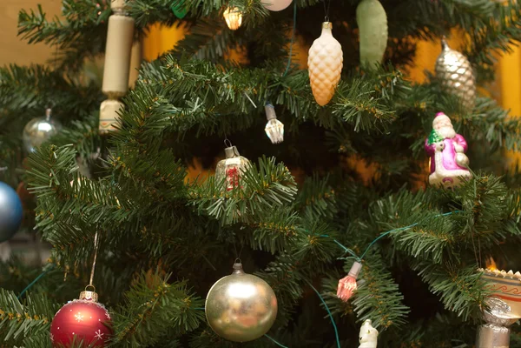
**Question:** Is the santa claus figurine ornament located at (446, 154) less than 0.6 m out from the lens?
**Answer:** No.

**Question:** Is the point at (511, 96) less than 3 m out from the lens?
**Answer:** Yes.

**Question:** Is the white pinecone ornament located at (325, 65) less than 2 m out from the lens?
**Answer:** Yes.

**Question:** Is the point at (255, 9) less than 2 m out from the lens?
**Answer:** Yes.

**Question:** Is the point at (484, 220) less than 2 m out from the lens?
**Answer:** Yes.

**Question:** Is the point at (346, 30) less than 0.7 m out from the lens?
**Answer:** No.

